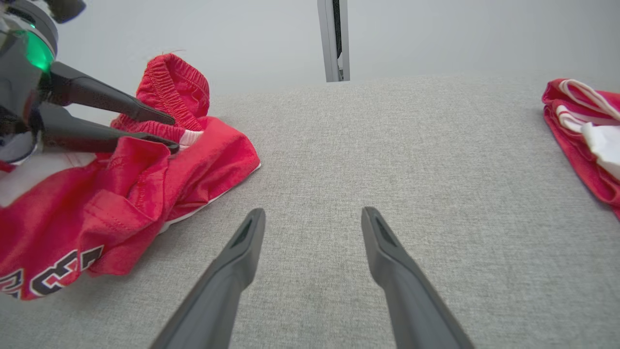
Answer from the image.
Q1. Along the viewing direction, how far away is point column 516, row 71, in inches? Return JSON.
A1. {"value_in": 13.0}

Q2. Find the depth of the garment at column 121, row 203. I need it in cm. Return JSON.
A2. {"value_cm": 13.9}

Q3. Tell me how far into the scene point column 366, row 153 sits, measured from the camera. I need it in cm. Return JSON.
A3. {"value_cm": 20.8}

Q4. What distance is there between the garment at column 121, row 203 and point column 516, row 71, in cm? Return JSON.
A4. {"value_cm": 48.5}

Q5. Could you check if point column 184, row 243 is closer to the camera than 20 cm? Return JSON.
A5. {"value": true}

